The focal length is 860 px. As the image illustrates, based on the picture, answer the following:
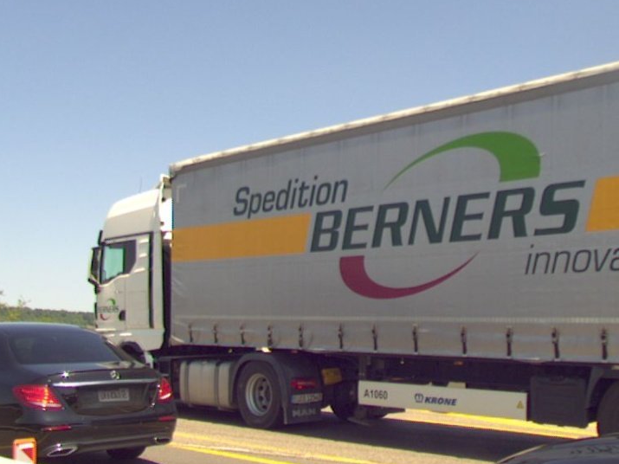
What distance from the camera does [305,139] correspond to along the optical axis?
11.7m

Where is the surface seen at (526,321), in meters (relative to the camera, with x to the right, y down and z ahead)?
(2.28, 0.91, 9.01)

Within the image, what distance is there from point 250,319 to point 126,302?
3605 millimetres

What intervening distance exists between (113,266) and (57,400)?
8085mm

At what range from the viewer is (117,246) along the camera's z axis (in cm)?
1540

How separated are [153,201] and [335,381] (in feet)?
16.9

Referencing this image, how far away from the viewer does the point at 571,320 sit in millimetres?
8643

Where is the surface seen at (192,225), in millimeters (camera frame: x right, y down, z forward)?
(-1826, -98, 13513)

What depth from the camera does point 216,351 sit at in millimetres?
14956

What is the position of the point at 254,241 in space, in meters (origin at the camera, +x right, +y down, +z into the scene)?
(-0.77, 0.13, 12.32)

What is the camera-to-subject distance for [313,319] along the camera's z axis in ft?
37.5

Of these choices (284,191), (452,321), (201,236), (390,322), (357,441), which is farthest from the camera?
(201,236)

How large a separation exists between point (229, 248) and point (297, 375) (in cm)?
228

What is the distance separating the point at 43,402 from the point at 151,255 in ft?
23.2

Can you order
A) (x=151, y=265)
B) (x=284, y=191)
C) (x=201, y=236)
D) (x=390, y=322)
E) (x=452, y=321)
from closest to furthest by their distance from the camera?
1. (x=452, y=321)
2. (x=390, y=322)
3. (x=284, y=191)
4. (x=201, y=236)
5. (x=151, y=265)

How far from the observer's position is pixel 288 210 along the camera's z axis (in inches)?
466

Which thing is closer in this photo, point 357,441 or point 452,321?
point 452,321

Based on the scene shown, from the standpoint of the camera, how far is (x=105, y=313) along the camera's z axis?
15.4 meters

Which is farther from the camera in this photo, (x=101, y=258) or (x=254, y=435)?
(x=101, y=258)

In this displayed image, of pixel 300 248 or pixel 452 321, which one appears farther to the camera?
pixel 300 248

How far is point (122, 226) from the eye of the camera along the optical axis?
1542 cm

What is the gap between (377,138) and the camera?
10.8 meters

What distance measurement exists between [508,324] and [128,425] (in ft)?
13.4
